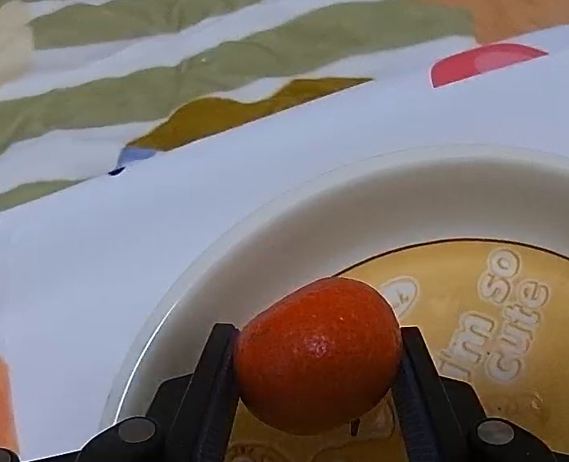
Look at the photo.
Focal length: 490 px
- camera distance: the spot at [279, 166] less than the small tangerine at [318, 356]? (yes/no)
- No.
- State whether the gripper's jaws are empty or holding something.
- holding something
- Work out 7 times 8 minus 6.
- 50
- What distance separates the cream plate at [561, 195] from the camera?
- 13.0 cm, roughly.
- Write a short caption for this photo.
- Gripper holding an orange fruit over a dish
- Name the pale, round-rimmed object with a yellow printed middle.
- a plate or shallow dish
